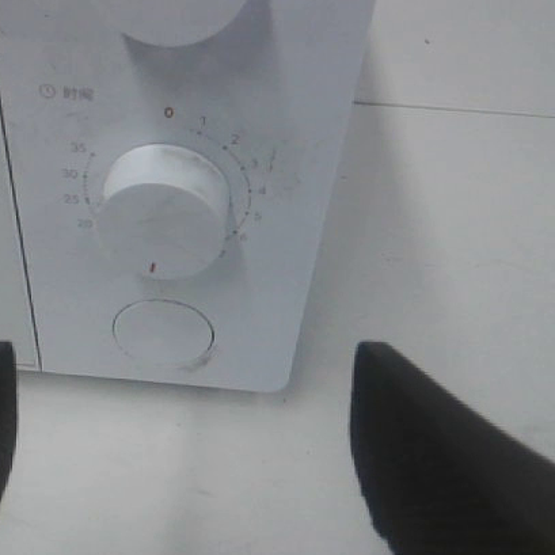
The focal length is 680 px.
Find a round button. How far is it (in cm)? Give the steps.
Location: (162, 333)
Edge pixels: (113, 333), (213, 333)
Span in the image = 213 - 113 = 100 px
Physical span ~ 3.6 cm
Depth = focal length * physical span / span in the image = 680 * 3.6 / 100 = 24.5 cm
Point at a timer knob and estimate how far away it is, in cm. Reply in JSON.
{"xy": [162, 206], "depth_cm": 18.1}
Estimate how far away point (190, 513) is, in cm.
23.6
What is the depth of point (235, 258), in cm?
21.3
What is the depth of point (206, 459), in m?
0.252
